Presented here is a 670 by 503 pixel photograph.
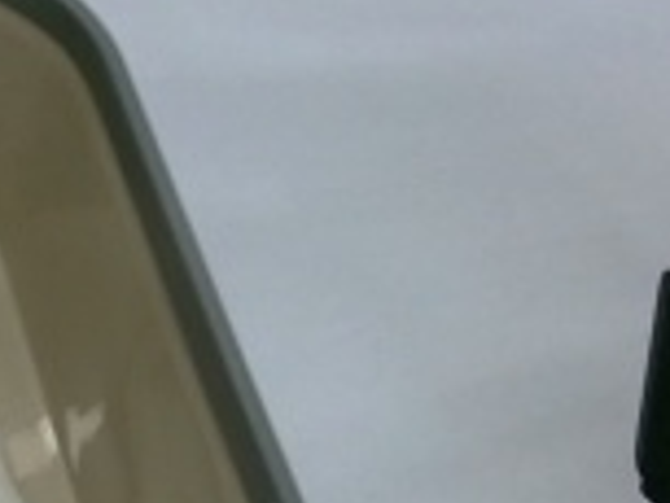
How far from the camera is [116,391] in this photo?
0.697ft

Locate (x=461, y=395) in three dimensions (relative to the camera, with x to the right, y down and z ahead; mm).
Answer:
(40, 47, 318)

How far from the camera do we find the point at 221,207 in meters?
0.31

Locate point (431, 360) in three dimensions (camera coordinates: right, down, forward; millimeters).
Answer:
(31, 36, 319)

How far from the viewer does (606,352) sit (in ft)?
1.18

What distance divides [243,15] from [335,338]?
133 mm

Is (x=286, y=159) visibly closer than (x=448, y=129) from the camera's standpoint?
Yes

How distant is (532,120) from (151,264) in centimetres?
25.3

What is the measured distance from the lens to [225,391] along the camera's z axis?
0.18 metres

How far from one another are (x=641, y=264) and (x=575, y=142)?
5.9 centimetres

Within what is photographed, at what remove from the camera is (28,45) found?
20.7 cm

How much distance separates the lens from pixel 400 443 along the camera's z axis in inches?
11.68

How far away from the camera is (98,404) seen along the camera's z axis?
0.22 m

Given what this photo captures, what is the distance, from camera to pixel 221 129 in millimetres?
324

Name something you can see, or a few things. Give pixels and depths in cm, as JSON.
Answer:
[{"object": "bare table", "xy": [518, 234], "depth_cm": 37.0}, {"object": "basket wall", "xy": [168, 277], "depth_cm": 18.8}]

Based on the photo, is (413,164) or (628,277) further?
(628,277)

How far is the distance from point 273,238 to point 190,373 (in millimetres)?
131
